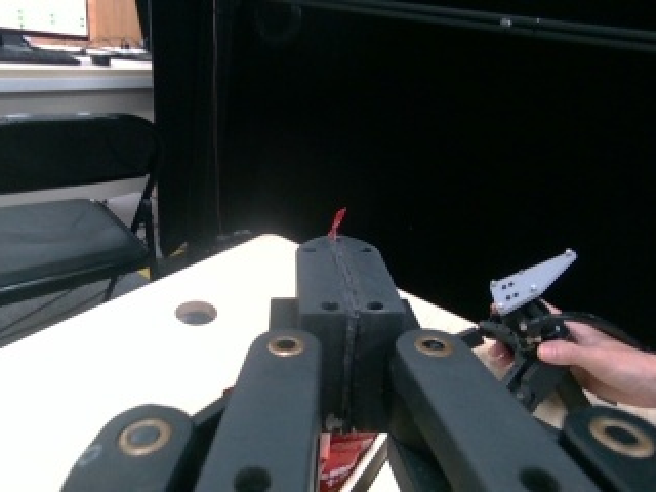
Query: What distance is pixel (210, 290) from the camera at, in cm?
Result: Depth: 57.0 centimetres.
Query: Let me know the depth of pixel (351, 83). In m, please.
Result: 1.228 metres or so.
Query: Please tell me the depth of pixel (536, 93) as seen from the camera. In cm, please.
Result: Estimated at 98.8 centimetres.
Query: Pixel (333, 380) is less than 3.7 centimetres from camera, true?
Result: no
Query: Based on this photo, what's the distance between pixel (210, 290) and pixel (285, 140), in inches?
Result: I get 36.8 inches.
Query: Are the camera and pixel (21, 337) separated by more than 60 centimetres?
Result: yes
